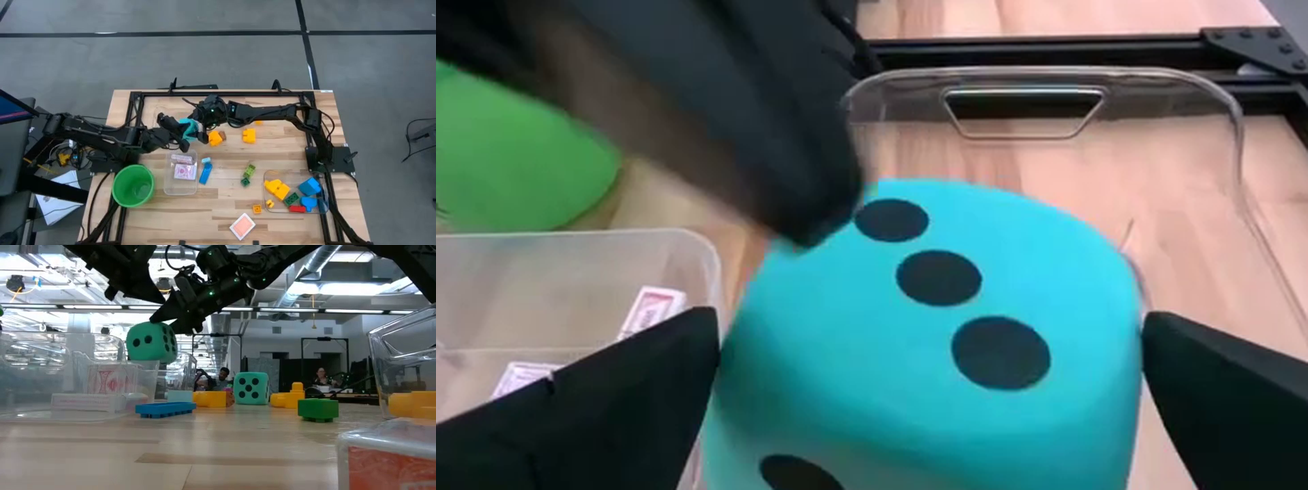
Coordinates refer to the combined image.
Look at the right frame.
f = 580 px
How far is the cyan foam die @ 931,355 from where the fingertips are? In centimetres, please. 1.4
